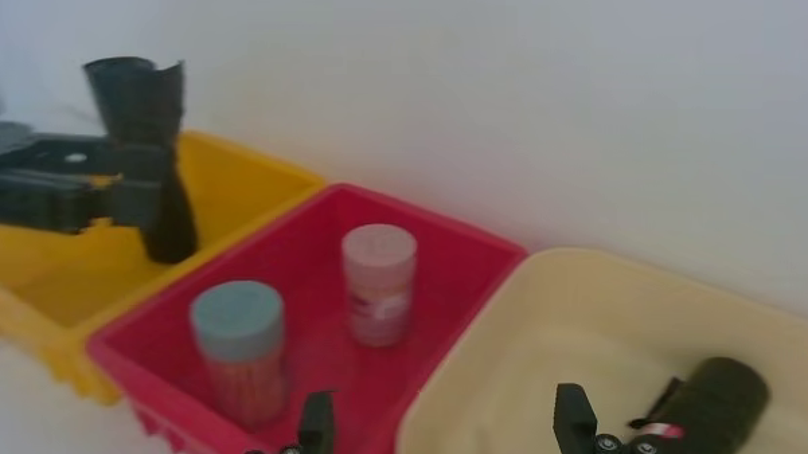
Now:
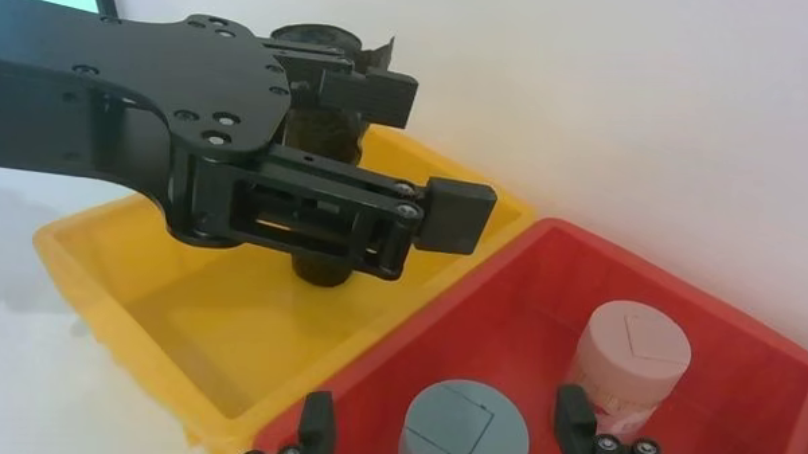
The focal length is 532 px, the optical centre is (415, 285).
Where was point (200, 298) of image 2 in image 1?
[65, 284]
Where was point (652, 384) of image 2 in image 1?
[388, 271]
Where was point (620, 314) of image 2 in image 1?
[366, 231]
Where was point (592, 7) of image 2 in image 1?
[337, 24]
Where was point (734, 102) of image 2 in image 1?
[438, 79]
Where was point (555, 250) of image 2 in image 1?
[347, 206]
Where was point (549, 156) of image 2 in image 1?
[340, 140]
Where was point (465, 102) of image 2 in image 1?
[274, 107]
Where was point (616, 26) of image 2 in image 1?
[355, 35]
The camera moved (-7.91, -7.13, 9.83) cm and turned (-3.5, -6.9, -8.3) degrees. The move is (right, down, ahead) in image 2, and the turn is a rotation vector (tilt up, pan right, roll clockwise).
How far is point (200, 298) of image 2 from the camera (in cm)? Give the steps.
Match in image 1: (65, 284)
Lens distortion: small
With the camera's turn undone = (65, 284) rotated by (3.5, 6.9, 8.3) degrees = (155, 210)
Parallax in y = 210 - 298 = -88 px
Pixels from centre = 210 - 285 = -75 px
Depth = (focal length * move down - pixels from centre * move ahead) / parallax = (532 * (-7.13) - (-75) * 9.83) / (-88) = (-3793.16 - (-737.25)) / (-88) = -3055.91 / (-88) = 34.7 cm
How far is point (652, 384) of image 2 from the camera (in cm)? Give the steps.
Match in image 1: (388, 271)
Lens distortion: small
With the camera's turn undone = (388, 271) rotated by (3.5, 6.9, 8.3) degrees = (457, 239)
Parallax in x = 457 - 652 = -195 px
Pixels from centre = 457 - 415 = 42 px
Depth = (focal length * move right - pixels from centre * move ahead) / parallax = (532 * (-7.91) - 42 * 9.83) / (-195) = (-4208.12 - 412.86) / (-195) = -4620.98 / (-195) = 23.7 cm
